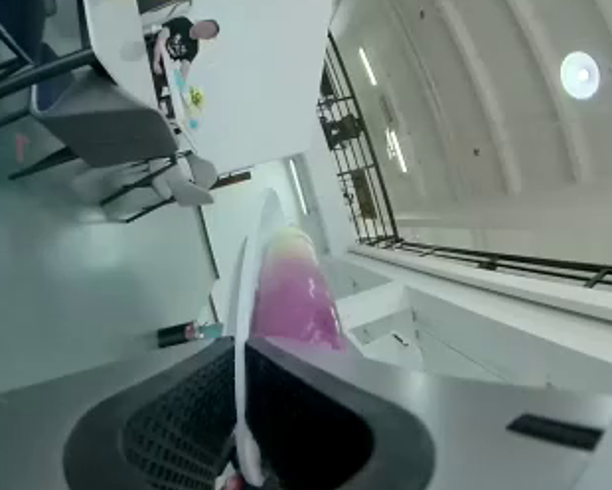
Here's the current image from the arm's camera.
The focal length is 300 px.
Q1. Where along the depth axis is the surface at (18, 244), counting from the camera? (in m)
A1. about 0.94 m

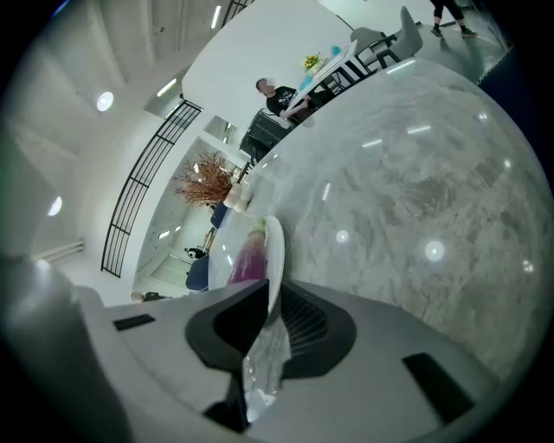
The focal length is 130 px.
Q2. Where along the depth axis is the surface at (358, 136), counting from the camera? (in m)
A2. about 0.15 m

